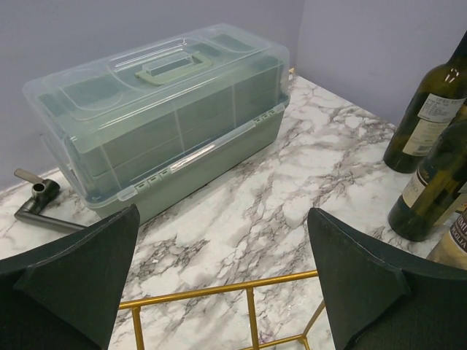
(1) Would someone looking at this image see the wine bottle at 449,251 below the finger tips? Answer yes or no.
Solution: yes
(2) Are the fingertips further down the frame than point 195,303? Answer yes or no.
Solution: no
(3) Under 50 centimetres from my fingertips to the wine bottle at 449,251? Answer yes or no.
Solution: yes
